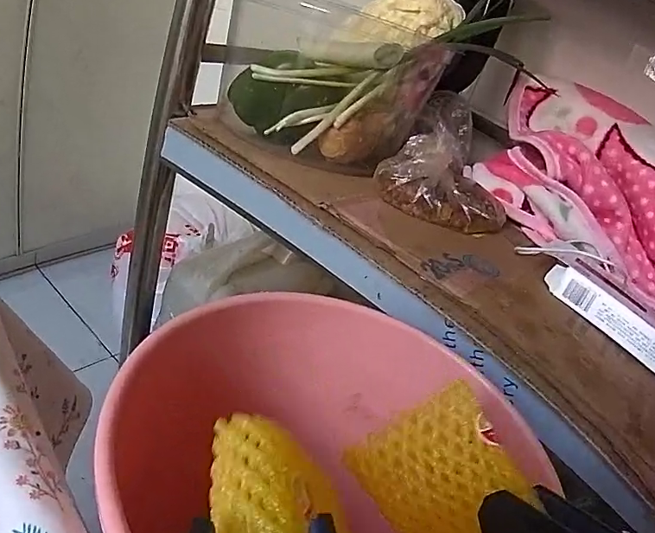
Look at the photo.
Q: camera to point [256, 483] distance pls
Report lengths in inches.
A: 5.0 inches.
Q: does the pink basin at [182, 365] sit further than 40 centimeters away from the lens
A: No.
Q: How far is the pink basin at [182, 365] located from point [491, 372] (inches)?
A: 8.7 inches.
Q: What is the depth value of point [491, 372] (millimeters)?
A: 362 millimeters.
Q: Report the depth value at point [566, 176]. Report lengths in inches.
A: 20.3 inches.
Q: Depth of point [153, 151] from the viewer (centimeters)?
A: 55.0 centimeters.
